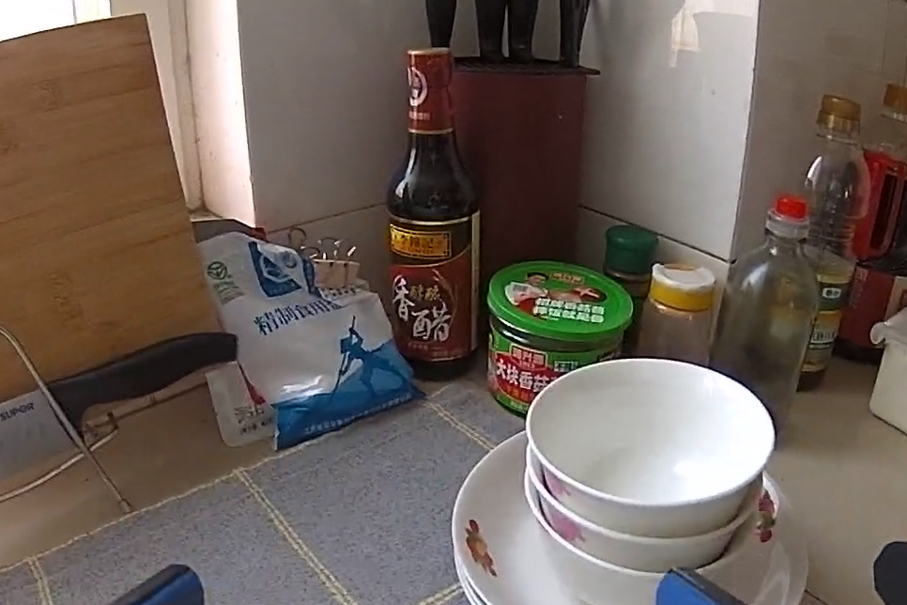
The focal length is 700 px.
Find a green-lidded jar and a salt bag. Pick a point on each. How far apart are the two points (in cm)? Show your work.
Green-lidded jar: at (556, 339), depth ≈ 44.5 cm
Salt bag: at (316, 349), depth ≈ 46.4 cm
Gap across the image ≈ 15.7 cm
Depth gap = 46.4 − 44.5 = 1.9 cm
Distance = √(gap across the image² + depth gap²) = √(15.7² + 1.9²) = 15.8 cm
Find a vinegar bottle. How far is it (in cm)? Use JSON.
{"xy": [434, 217], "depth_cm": 46.6}
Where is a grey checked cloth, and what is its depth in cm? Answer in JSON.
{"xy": [298, 583], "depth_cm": 36.1}
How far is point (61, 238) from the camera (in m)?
0.377
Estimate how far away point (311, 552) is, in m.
0.380
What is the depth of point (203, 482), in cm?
43.4
